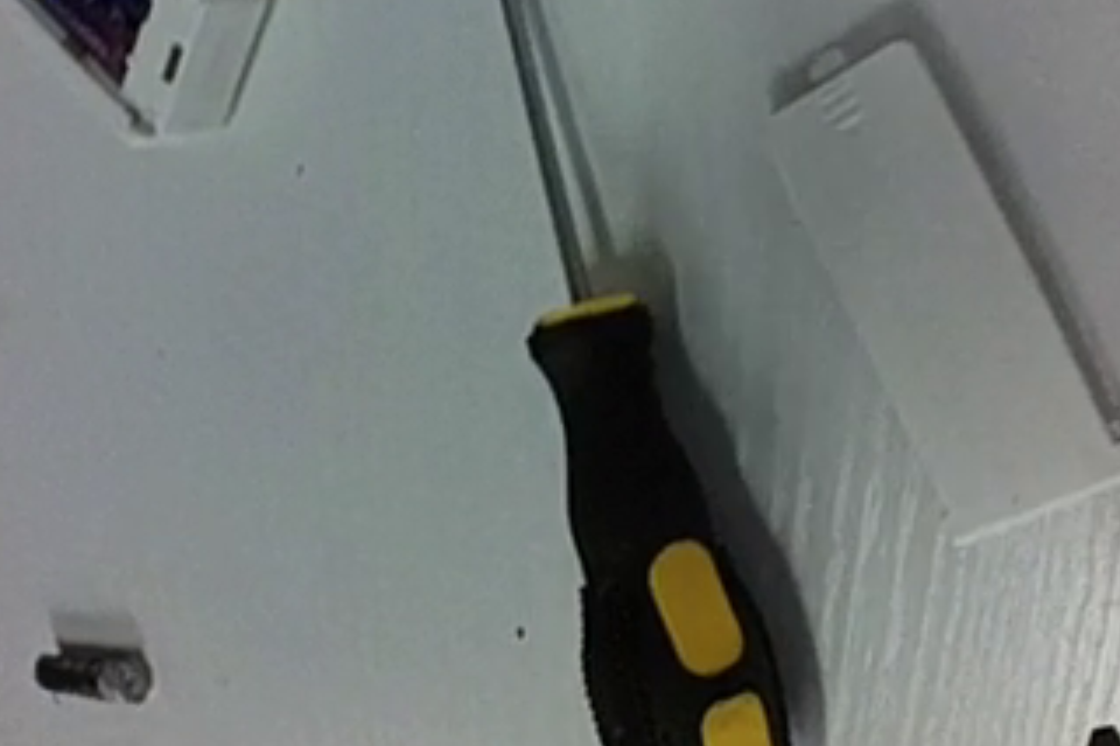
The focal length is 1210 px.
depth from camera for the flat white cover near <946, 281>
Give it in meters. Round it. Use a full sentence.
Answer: The estimated depth of the flat white cover near <946, 281> from the camera is 0.15 meters.
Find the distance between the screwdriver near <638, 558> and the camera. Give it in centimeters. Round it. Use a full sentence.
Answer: Seen from the camera, the screwdriver near <638, 558> lies at a depth of 16 centimeters.
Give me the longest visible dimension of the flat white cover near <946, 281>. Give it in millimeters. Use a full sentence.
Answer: The estimate for the length of the flat white cover near <946, 281> is 61 millimeters.
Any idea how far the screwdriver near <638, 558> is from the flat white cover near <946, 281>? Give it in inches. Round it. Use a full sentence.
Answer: The real-world distance between the screwdriver near <638, 558> and the flat white cover near <946, 281> is approximately 2 inches.
